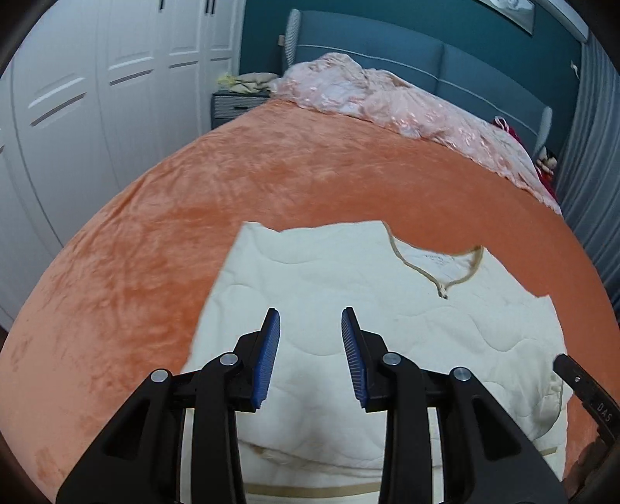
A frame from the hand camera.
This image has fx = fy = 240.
In this image, the depth of the crumpled pink quilt at pixel [388, 101] is roughly 86.7 cm.
The distance from the cream quilted garment at pixel [329, 271] to the orange bed cover at pixel [271, 175] is 27.4 cm.
The nightstand at pixel [236, 105] is at a depth of 126.6 cm.
Straight-line distance, the nightstand at pixel [236, 105] to point [229, 60]: 46.5 cm.
From the lens, the orange bed cover at pixel [271, 175] is about 44.4 cm away.
The estimated distance from point [169, 345] to the crumpled pink quilt at pixel [388, 101] is 113.2 cm.
Of the cream quilted garment at pixel [329, 271] and point [273, 90], the camera is closer to the cream quilted garment at pixel [329, 271].
